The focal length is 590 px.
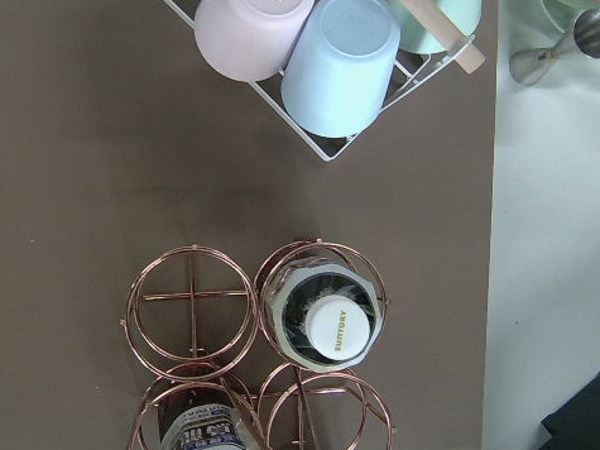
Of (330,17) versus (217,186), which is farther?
(217,186)

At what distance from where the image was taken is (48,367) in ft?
1.548

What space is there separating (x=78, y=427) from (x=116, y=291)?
4.52 inches

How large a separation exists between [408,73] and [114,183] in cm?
27.2

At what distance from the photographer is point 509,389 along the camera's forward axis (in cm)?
65.1

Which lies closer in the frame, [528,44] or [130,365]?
[130,365]

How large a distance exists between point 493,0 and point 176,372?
43.6cm

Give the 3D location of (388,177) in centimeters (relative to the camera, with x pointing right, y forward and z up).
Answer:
(7.8, 52.6, 4.2)

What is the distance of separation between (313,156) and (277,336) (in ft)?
0.724

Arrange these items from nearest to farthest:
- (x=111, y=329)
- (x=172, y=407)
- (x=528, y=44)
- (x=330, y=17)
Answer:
1. (x=330, y=17)
2. (x=172, y=407)
3. (x=111, y=329)
4. (x=528, y=44)

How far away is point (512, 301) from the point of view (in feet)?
2.144

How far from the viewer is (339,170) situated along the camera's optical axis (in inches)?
20.41

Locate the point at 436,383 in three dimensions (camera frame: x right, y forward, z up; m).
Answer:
(0.120, 0.529, -0.140)

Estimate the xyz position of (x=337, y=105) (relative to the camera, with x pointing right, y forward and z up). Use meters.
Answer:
(0.025, 0.391, 0.079)

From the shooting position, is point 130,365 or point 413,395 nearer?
point 130,365

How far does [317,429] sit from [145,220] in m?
0.231

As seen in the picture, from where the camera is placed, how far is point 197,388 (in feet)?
1.423

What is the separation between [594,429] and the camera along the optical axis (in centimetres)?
60.1

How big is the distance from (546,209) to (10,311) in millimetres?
550

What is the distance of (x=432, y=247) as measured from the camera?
531mm

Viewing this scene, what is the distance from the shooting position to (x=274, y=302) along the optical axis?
0.336 m

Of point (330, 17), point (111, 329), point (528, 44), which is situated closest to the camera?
point (330, 17)

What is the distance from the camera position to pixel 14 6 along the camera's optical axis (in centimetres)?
47.3
